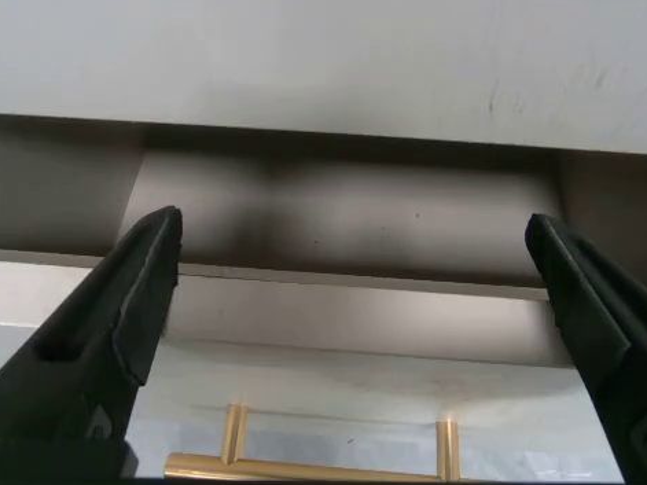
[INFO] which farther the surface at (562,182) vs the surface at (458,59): the surface at (562,182)
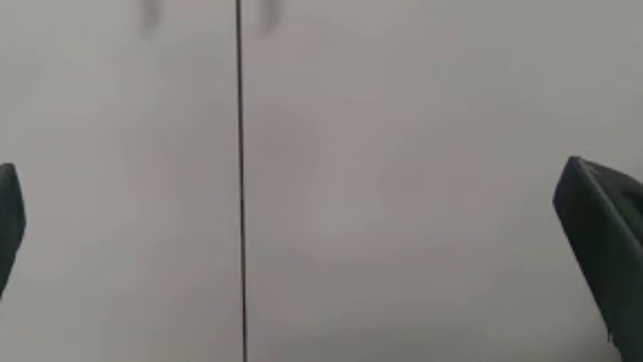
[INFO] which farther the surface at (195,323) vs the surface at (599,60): the surface at (195,323)
